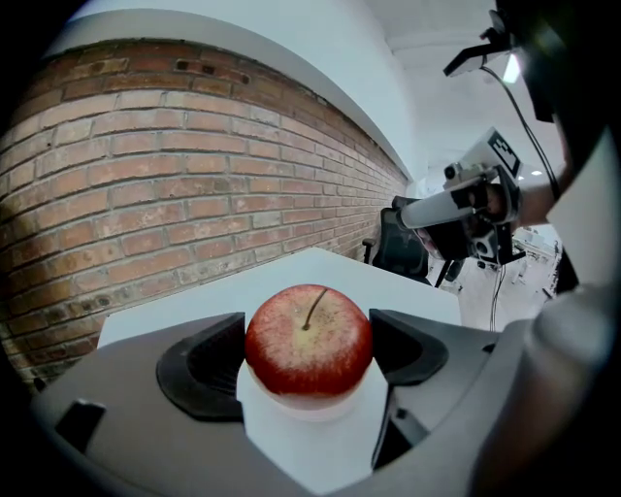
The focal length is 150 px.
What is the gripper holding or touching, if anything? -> A red apple
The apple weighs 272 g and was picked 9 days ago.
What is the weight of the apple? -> The apple weighs 272 g.
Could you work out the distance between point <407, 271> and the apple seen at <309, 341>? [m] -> Approximately 1.350 m.
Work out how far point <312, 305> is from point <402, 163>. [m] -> Approximately 1.865 m.
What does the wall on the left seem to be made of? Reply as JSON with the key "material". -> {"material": "brick"}
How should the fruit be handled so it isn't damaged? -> Grip it gently to avoid bruising
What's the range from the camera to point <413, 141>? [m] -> Approximately 1.580 m.
